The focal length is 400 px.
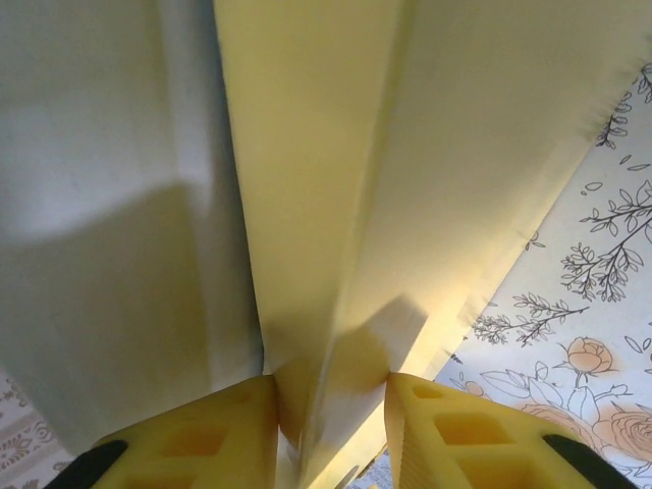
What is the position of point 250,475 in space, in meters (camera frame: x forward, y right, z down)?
(0.061, -0.012, 0.036)

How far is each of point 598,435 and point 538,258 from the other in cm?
8.9

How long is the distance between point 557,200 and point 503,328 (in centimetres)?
7.2

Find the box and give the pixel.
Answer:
(326,205)

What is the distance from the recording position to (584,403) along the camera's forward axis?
0.177 metres

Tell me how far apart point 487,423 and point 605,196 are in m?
0.107

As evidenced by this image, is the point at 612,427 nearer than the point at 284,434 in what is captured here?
No

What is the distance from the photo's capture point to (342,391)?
0.268 ft

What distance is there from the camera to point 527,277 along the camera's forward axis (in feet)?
0.563

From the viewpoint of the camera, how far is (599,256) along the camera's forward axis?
0.146 m

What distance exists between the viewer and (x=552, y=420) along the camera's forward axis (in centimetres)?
19.3

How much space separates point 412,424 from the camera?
68 millimetres

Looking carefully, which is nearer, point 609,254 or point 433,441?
point 433,441

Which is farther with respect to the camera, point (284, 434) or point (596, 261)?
point (596, 261)

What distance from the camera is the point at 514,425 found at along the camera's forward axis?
0.066 m

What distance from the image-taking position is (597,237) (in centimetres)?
14.4

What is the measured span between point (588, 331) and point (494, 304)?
40mm

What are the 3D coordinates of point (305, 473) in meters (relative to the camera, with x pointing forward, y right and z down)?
(0.094, -0.006, 0.055)
